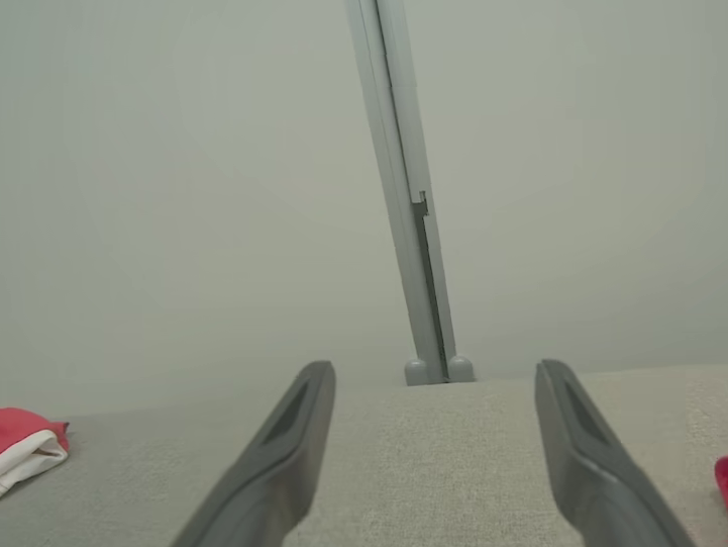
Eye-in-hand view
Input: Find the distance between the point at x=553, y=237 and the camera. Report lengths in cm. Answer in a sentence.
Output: Looking through the camera, the point at x=553, y=237 is about 67.8 centimeters away.
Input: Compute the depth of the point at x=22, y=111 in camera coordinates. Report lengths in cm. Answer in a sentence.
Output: The point at x=22, y=111 appears at a camera distance of 83.4 centimeters.
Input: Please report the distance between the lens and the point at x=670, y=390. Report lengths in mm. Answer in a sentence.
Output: Relative to the camera, the point at x=670, y=390 sits at a depth of 367 millimeters.
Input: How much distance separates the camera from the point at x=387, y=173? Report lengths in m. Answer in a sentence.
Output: Relative to the camera, the point at x=387, y=173 sits at a depth of 0.719 meters.
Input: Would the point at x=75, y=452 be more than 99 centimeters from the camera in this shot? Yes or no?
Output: No
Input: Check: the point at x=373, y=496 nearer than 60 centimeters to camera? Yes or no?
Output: Yes
